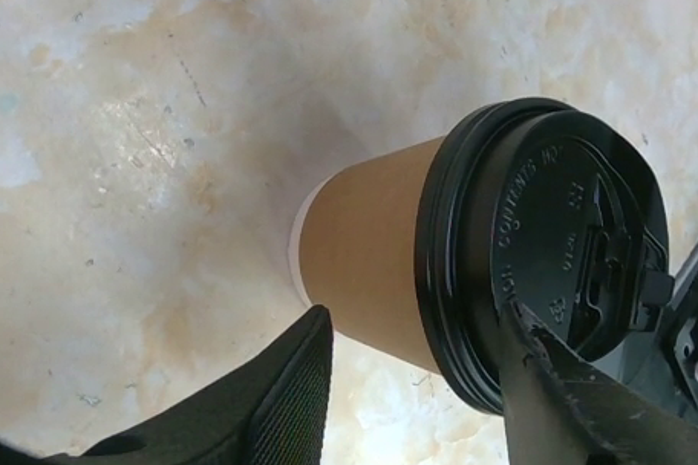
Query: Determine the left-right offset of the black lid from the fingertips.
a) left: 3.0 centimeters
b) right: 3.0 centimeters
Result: b
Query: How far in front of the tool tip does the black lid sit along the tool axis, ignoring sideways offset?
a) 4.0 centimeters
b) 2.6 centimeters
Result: b
